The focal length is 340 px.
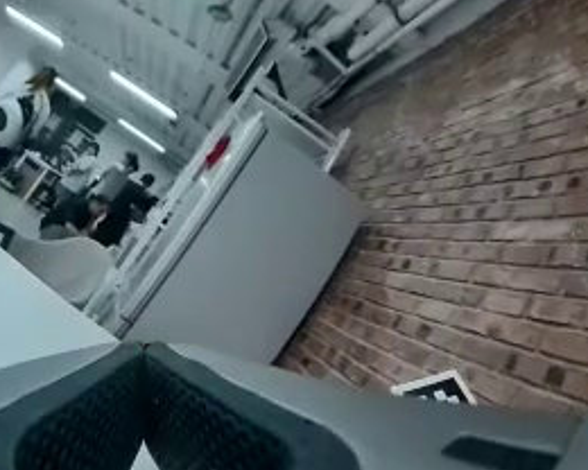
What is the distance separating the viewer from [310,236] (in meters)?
1.30

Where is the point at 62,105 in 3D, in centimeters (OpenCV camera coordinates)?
(-294.1, -171.6, 356.0)

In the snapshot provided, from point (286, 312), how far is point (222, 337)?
241 mm

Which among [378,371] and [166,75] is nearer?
[378,371]

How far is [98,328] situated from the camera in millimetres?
620

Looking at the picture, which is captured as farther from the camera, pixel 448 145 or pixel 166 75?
pixel 166 75

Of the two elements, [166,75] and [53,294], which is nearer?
[53,294]

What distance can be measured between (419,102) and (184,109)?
342.9 cm

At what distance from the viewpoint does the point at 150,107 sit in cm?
395.7

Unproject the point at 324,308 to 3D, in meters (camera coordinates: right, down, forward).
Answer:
(0.120, 0.276, 1.385)

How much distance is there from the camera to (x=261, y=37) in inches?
96.11

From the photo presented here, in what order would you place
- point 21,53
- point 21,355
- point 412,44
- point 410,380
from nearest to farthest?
point 21,355 < point 410,380 < point 412,44 < point 21,53

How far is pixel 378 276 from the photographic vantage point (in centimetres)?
126.5

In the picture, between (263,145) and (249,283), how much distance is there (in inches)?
19.01

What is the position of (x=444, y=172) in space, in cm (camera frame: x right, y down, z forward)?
(53.8, -20.1, 127.6)

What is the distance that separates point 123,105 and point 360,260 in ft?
12.36

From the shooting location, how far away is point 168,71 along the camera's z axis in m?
3.78

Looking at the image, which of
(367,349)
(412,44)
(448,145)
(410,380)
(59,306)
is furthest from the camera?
(412,44)

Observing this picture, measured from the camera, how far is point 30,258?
108.9cm

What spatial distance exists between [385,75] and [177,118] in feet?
9.37

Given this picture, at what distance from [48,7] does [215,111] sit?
108.22 inches

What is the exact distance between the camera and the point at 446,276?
1.03 metres

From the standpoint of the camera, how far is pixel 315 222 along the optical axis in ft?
4.29
